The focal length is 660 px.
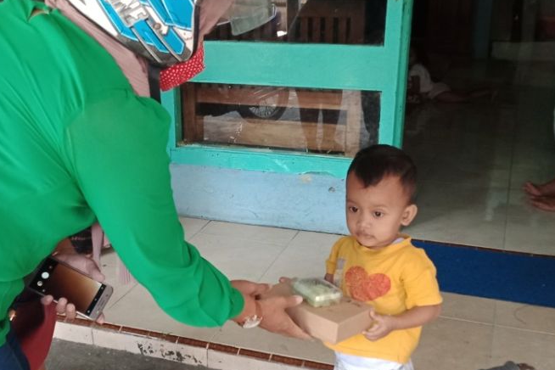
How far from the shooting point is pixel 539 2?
10149mm

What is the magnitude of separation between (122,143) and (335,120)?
253cm

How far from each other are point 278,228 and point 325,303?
7.07 ft

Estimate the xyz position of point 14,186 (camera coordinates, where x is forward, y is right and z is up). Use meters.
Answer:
(1.10, -0.44, 0.00)

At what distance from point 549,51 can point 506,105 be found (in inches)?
141

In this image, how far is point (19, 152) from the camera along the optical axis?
1079 mm

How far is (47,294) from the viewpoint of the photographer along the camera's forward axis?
1841 millimetres

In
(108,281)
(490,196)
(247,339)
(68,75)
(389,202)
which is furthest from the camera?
(490,196)

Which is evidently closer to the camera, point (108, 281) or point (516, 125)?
point (108, 281)

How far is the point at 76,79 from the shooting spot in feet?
3.52

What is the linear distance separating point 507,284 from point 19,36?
267 cm

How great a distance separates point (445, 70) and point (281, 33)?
5.77m

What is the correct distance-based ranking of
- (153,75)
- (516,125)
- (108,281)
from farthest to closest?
(516,125) → (108,281) → (153,75)

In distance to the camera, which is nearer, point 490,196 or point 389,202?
point 389,202

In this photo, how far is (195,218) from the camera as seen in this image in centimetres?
397

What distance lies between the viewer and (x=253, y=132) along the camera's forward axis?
12.2 ft

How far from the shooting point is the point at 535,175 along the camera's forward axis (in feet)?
15.8

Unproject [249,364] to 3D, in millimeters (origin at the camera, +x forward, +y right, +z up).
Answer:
(2645, -115, -708)

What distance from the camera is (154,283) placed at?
4.01 feet

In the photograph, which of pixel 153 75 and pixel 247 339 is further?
pixel 247 339

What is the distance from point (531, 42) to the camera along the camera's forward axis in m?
10.3

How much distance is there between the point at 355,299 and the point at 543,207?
2758mm

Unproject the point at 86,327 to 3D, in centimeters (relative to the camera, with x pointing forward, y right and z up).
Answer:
(290, -84, -63)
